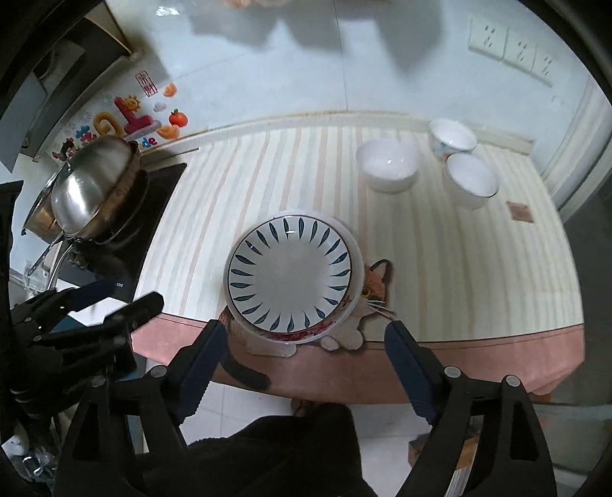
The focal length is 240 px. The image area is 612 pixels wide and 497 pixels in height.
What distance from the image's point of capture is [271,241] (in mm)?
359

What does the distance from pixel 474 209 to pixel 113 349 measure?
0.51 m

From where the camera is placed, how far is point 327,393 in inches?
11.12

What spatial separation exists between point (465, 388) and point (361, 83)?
528 millimetres

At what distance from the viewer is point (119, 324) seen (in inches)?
3.73

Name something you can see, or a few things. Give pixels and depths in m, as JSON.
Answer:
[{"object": "counter", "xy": [268, 183], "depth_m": 0.450}, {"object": "blue-rimmed bowl", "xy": [471, 180], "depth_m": 0.363}, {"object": "wide white bowl", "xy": [388, 162], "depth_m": 0.426}, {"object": "patterned bowl", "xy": [452, 135], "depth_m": 0.388}]

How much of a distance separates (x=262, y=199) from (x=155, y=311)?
345mm

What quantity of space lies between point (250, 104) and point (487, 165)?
1.744 ft

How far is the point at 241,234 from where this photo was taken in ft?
1.34

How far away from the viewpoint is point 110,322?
0.09 metres

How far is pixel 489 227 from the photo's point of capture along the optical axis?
0.34 meters

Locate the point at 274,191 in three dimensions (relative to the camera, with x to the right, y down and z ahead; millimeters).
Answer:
(-63, -134, 439)

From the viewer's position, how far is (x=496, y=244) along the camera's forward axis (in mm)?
320

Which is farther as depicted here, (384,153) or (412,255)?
(384,153)

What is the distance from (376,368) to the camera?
28.5 centimetres

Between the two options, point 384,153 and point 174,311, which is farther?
point 384,153

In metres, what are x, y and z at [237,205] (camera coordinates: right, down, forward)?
(-0.137, -0.109, 0.442)

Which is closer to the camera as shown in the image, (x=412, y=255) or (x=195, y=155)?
(x=412, y=255)
